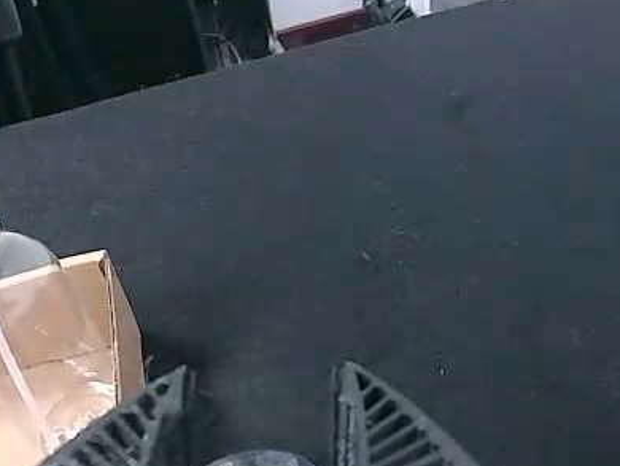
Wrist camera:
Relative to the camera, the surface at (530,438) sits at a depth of 237 mm.
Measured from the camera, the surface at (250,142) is 364 mm away.
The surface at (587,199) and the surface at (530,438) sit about 114 mm from each other.
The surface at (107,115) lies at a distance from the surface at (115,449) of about 326 mm.
